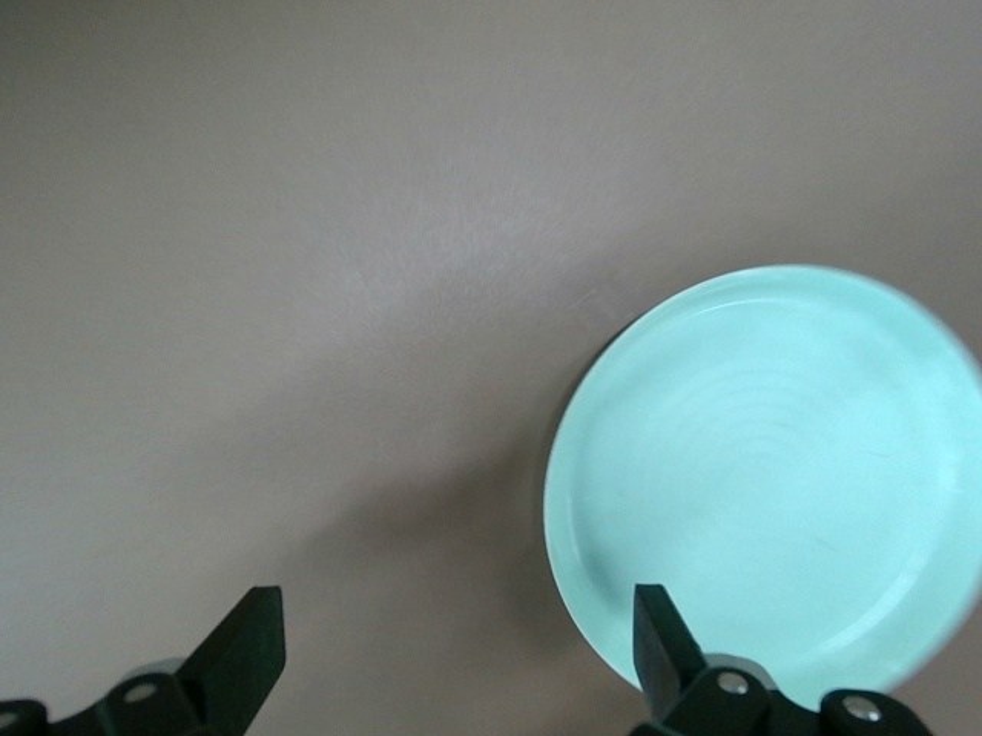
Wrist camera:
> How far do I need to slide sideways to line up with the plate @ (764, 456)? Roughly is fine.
Should be 12 centimeters to the right.
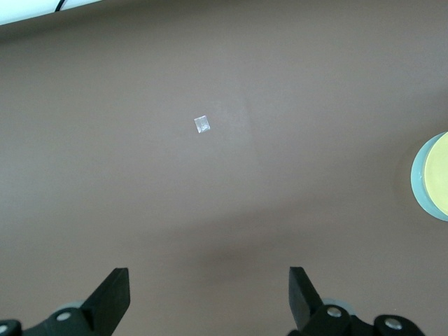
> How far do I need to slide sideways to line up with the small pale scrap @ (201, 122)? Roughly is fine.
Should be 4 centimeters to the left.
